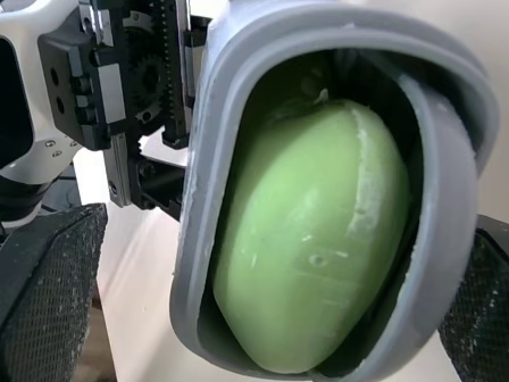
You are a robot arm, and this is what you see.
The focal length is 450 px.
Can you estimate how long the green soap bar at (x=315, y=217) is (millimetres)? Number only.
42
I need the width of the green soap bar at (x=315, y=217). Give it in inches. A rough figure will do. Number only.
1
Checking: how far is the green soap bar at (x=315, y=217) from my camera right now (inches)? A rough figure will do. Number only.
2
